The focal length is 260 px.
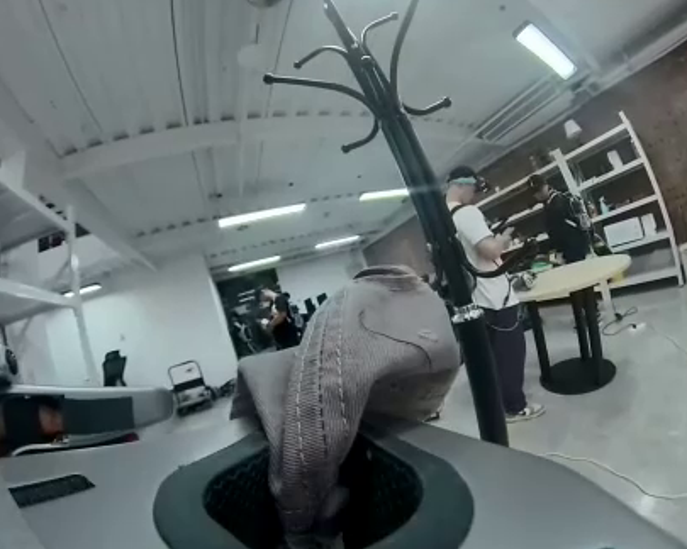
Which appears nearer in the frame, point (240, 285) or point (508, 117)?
point (508, 117)

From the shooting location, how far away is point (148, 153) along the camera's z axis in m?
1.71

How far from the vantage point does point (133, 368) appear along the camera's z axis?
145.25 inches

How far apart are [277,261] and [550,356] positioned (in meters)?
4.62

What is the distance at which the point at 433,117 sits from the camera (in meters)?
2.98

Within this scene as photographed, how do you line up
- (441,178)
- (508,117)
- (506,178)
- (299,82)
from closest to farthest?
(299,82) < (508,117) < (506,178) < (441,178)

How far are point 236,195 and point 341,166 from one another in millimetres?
1556

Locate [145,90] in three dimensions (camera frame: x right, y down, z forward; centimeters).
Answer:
(-141.5, -138.0, 132.3)

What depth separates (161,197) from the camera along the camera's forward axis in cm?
264.8

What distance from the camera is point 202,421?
300.9 cm

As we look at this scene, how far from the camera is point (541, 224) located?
325.0 centimetres

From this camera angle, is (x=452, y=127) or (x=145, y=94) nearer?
(x=145, y=94)

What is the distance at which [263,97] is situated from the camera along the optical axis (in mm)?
1904

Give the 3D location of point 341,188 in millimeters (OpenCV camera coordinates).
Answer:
(-15, -1480, 4313)

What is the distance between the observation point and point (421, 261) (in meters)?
5.32

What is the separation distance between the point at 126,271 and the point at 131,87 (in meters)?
3.95

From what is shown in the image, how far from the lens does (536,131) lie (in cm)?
317.2

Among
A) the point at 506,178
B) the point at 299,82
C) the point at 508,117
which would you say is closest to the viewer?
the point at 299,82

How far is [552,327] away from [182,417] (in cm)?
527.8

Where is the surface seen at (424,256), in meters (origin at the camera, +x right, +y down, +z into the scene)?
(1.690, -0.371, 5.238)

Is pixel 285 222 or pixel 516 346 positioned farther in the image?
pixel 285 222

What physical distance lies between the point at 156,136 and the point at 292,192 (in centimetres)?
225.4

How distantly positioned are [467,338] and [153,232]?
4.36m
